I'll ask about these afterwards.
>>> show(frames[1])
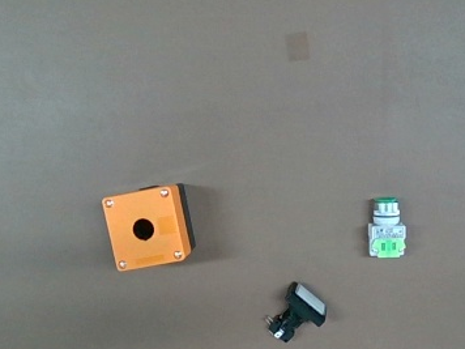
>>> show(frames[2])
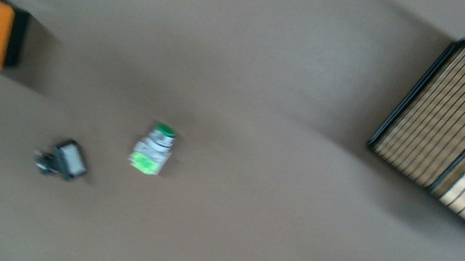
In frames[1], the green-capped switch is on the right.
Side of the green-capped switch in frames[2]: left.
